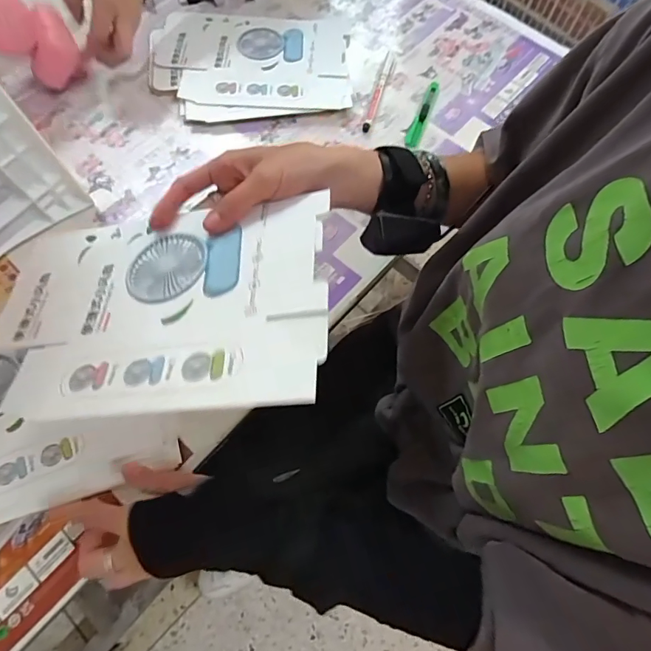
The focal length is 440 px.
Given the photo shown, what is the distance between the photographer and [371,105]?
1.882 feet

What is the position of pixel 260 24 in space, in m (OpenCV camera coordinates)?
(-0.092, -0.424, 0.616)

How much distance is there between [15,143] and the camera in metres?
0.414

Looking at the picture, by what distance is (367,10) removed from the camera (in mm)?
635

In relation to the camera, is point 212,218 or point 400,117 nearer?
point 212,218

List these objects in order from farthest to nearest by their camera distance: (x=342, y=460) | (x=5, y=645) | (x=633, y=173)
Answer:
(x=342, y=460)
(x=5, y=645)
(x=633, y=173)

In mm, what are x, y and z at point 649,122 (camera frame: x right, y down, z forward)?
(167, -105, 226)

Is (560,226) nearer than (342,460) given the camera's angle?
Yes

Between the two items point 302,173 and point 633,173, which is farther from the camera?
point 302,173

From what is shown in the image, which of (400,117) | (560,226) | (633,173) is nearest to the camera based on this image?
(633,173)

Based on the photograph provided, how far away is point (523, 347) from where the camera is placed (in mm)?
278

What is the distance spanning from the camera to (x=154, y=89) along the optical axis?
0.584 meters

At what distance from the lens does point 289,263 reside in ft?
0.972

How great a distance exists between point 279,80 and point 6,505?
0.560 m

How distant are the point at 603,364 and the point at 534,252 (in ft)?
0.262

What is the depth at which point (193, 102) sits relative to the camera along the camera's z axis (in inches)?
22.18

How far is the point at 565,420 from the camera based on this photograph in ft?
0.815

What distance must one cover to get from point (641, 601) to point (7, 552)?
47.6cm

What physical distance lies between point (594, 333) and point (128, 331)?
0.931 ft

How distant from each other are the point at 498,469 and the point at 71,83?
67.0 centimetres

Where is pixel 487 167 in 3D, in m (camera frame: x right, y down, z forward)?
(0.146, -0.142, 0.393)

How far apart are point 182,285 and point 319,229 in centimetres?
10.4

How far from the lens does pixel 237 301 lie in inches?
11.41
